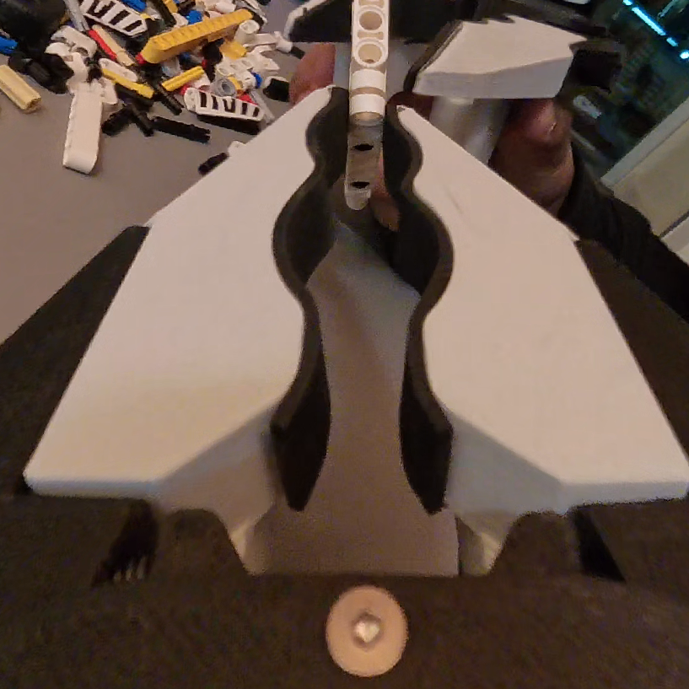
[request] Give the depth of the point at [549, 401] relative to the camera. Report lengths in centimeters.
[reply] about 7.5 cm
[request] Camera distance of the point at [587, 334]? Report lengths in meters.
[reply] about 0.081 m
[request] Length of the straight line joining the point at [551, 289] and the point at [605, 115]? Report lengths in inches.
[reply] about 190.1 in
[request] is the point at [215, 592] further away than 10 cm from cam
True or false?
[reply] false
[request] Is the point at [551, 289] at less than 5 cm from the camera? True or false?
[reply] false
